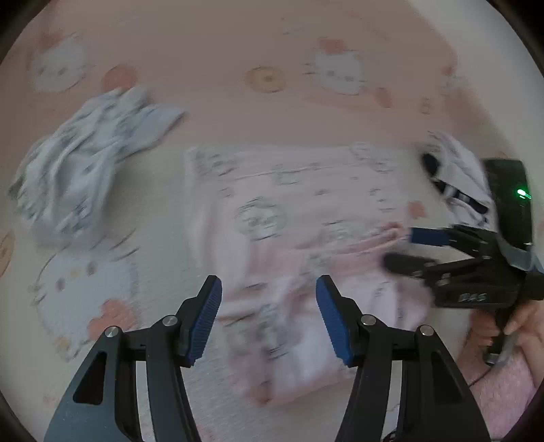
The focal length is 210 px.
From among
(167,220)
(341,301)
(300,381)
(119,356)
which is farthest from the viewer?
(167,220)

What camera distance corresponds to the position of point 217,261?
0.598 feet

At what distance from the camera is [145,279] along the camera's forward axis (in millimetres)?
159

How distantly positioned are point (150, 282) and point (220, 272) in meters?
0.066

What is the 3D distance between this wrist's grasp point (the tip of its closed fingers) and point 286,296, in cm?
5.1

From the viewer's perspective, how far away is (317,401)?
0.432ft

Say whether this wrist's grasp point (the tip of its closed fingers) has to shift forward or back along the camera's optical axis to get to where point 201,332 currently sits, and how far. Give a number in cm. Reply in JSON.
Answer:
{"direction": "back", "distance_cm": 5.6}

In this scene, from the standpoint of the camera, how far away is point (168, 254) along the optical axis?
6.93 inches

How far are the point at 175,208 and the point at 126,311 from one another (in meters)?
0.115

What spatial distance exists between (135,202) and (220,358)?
0.177m

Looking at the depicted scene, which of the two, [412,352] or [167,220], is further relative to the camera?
[167,220]

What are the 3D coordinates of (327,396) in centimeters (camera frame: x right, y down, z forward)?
(5.1, 15.2, 13.5)

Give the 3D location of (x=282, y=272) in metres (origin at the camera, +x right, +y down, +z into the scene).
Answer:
(0.011, 0.042, 0.185)

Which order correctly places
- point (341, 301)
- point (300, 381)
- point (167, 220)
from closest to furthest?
point (341, 301)
point (300, 381)
point (167, 220)

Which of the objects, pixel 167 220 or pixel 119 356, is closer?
pixel 119 356

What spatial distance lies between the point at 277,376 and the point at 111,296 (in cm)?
16.1

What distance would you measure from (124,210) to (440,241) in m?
0.366

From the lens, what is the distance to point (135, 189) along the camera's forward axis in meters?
0.201

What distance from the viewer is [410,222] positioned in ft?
0.868

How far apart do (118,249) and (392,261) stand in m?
0.279

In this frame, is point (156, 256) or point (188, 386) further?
point (156, 256)

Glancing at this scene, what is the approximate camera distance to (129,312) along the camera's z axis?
0.140 metres

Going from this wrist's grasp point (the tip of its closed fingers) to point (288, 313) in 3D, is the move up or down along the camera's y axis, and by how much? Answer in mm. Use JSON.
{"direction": "down", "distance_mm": 39}

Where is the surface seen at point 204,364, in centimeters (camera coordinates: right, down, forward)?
(-5.2, 11.1, 13.5)

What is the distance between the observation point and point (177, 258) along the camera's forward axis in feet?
0.580

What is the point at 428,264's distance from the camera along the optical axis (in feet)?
0.529

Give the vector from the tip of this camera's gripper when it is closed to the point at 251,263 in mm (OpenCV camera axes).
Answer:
(-17, -1, 55)
